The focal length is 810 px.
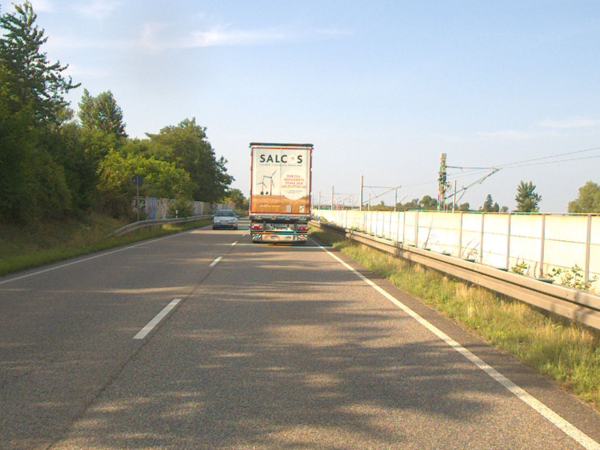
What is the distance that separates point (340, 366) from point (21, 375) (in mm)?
2979

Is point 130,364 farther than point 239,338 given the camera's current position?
No

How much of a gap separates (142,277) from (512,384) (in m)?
11.7

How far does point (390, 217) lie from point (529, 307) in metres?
69.2

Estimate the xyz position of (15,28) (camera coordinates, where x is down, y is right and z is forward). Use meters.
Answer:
(-9.14, -13.88, 39.08)

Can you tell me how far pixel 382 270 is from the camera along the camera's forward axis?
19475 mm

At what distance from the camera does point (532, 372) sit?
7.94 meters

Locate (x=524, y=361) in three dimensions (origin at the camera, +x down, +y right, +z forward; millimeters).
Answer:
(1352, 2332, 8428)

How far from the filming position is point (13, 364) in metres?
7.80

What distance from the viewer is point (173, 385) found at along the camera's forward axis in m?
7.09

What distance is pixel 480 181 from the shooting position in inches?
2257

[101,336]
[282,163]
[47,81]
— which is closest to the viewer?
[101,336]

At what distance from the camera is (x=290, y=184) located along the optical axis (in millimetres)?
32376

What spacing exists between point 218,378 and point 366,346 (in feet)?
7.74

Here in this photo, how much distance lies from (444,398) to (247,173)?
26.0 m

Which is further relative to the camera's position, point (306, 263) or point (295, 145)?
point (295, 145)

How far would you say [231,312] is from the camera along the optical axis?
11.9 meters

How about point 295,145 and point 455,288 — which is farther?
point 295,145

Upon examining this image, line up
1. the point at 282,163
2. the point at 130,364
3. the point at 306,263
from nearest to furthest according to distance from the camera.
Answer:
1. the point at 130,364
2. the point at 306,263
3. the point at 282,163

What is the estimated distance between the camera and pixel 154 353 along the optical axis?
848 centimetres

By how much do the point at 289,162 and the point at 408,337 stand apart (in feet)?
75.1

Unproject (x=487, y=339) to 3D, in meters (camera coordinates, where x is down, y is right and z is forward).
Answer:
(1.31, 2.26, 9.76)

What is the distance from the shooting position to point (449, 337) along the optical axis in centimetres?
991
